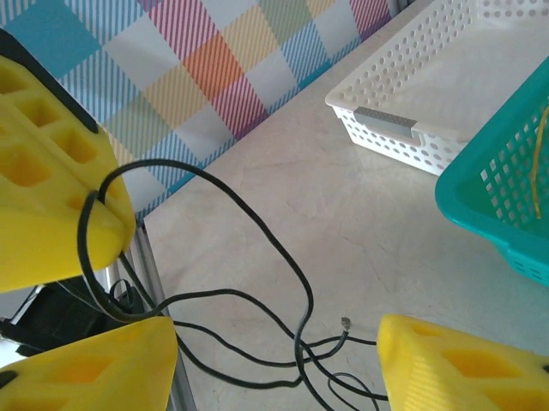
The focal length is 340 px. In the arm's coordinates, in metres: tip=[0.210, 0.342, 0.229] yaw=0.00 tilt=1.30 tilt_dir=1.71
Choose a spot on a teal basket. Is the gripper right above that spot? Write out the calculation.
Teal basket: pixel (483, 192)
Going straight down, the gripper lands: below the picture
Error right in the picture ≈ 0.105 m
Error up in the picture ≈ 0.140 m
Picture right, in the arm's axes = (cos(yaw), sin(yaw)) = (cos(0.00), sin(0.00)) = (1.000, 0.000)
Picture up, in the arm's axes = (-sin(yaw), cos(yaw)) = (0.000, 1.000)
Move = error right · picture right + error up · picture up = 0.105 · (1.000, 0.000) + 0.140 · (0.000, 1.000) = (0.105, 0.140) m
Goal = tip + move = (0.210, 0.342) + (0.105, 0.140) = (0.315, 0.482) m
Length of the move = √(0.105² + 0.140²) = 0.175 m
Lined up (within 0.02 m)? 0.175 ≥ 0.02, so no
